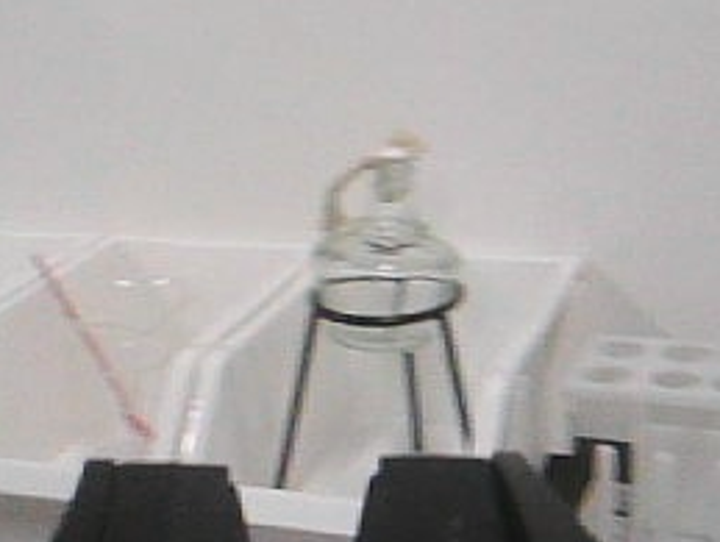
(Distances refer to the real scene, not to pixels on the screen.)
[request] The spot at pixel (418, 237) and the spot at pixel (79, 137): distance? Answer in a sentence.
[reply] The 3D distance between the spot at pixel (418, 237) and the spot at pixel (79, 137) comes to 29.1 cm.
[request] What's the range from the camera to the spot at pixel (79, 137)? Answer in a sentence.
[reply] Measured from the camera, the spot at pixel (79, 137) is 89.4 cm away.
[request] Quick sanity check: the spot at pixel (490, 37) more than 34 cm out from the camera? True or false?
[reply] True
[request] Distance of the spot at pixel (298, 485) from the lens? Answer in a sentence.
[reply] In camera coordinates, the spot at pixel (298, 485) has a depth of 76.3 cm.
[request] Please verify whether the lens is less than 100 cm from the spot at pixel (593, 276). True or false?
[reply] True
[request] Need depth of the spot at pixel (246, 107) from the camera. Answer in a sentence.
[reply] The camera depth at the spot at pixel (246, 107) is 84.8 cm.
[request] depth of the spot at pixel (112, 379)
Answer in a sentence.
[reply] The camera sees the spot at pixel (112, 379) at a depth of 82.4 cm.
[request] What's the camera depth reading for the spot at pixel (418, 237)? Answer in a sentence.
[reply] The camera depth at the spot at pixel (418, 237) is 71.0 cm.
